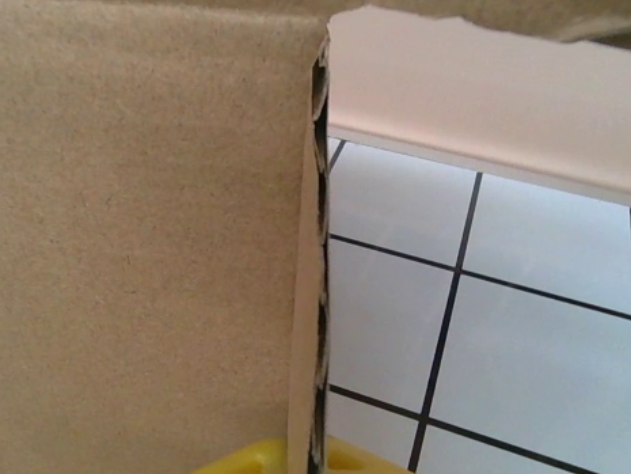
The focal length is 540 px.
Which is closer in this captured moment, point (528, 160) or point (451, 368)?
point (451, 368)

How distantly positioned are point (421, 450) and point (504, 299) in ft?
0.350

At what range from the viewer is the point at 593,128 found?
0.382 m

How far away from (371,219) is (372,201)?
1.7 cm

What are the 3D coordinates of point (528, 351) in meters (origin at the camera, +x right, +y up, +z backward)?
(0.111, -0.060, -0.283)

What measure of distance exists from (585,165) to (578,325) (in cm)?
14.9

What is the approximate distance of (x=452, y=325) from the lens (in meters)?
0.292

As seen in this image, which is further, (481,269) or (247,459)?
(481,269)

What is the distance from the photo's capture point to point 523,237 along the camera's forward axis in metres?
0.343

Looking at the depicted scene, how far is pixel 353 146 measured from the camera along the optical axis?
401 millimetres

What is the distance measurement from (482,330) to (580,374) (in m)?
0.051

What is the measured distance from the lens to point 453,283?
1.026 ft

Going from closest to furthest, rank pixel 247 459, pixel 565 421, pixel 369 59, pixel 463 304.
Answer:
pixel 247 459 < pixel 565 421 < pixel 463 304 < pixel 369 59

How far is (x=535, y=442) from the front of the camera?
0.247 m

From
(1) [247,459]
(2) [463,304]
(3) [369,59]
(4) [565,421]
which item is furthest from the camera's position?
(3) [369,59]

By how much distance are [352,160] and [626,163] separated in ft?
0.626

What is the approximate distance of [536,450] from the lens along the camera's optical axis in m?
0.245

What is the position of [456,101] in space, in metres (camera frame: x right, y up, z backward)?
(0.101, 0.097, -0.400)

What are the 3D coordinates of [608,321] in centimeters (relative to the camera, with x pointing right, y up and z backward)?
(16.0, -4.6, -29.9)

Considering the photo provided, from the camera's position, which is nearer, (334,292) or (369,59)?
(334,292)

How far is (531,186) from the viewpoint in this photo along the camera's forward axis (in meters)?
0.377

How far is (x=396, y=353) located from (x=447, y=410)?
38 mm

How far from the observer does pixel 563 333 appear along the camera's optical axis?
292 mm
